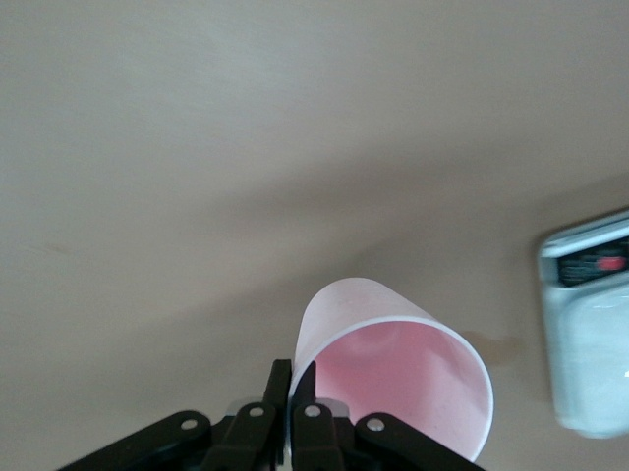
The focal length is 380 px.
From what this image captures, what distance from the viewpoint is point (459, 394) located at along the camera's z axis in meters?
0.169

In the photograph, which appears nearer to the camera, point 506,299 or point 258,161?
point 258,161

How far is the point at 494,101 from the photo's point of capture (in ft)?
0.920

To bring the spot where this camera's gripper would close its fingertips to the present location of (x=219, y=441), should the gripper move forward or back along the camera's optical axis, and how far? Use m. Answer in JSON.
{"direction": "back", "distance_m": 0.054}

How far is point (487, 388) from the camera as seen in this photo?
14.9cm

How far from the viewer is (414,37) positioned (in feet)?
0.865

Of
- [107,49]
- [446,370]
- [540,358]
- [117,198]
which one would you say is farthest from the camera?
[540,358]

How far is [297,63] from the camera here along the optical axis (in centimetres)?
26.4

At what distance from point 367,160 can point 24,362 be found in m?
0.330

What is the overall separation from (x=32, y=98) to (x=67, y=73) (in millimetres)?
30

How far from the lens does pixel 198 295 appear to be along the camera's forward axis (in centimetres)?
31.1

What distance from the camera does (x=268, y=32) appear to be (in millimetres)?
257

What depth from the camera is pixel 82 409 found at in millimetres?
336

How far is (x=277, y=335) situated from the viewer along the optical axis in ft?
1.073

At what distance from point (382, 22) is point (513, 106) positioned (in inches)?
4.55

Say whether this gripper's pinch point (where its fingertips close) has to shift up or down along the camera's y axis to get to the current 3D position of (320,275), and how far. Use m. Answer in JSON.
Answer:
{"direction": "up", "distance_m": 0.033}

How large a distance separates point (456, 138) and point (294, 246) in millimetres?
149

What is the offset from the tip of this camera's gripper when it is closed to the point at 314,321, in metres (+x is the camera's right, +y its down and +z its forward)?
(0.009, -0.023, 0.017)

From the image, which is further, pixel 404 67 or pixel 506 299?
pixel 506 299

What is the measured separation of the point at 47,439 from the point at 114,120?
0.295 m

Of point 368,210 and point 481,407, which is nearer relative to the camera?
point 481,407

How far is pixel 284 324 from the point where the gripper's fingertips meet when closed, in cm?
16.1

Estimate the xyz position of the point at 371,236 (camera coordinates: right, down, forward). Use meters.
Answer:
(0.043, -0.002, 0.306)

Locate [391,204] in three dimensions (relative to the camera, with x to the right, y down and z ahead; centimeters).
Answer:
(5.8, -2.8, 29.9)

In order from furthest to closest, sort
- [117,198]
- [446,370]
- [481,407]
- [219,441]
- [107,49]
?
[117,198]
[107,49]
[446,370]
[481,407]
[219,441]

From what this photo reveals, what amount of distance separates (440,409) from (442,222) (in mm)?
167

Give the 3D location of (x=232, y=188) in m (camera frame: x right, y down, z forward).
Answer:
(-0.064, -0.038, 0.287)
